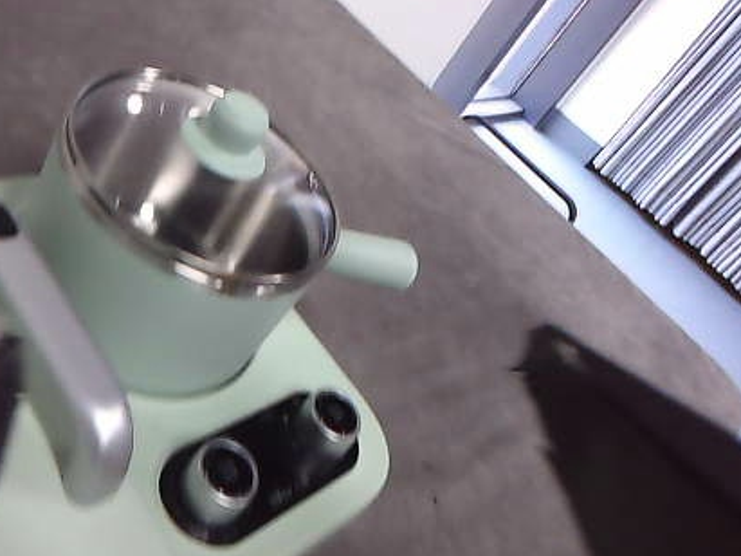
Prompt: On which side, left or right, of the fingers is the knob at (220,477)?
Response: Relative to the end effector, the knob at (220,477) falls on the left.

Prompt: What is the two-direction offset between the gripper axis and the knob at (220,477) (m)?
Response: Aligning the claw with the knob at (220,477) in the gripper frame takes 0.027 m to the left and 0.198 m down.

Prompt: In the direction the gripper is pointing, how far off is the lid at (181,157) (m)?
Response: Along where the gripper points, the separation between its tips and the lid at (181,157) is 0.278 m.

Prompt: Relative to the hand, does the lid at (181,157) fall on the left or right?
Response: The lid at (181,157) is positioned to the gripper's left.

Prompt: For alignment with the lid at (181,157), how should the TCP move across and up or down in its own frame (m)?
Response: To line the gripper up with the lid at (181,157) in its own frame, it should move 0.049 m to the left and 0.072 m down.

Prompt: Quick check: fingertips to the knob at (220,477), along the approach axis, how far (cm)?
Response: The axial distance from the jaws to the knob at (220,477) is 19.6 cm.

